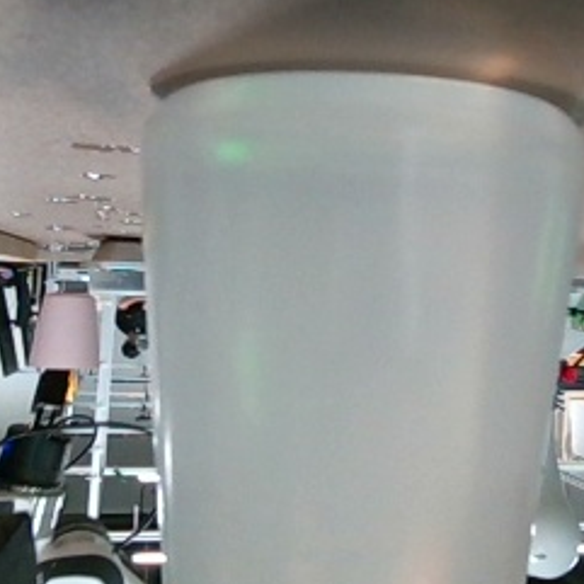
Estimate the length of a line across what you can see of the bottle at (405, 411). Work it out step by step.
Physical size ≈ 5.9 cm
Edges: (156, 411), (551, 411)
Size in the image = 551 - 156 = 395 px
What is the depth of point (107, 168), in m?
0.249
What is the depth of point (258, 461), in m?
0.128
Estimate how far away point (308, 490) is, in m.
0.125
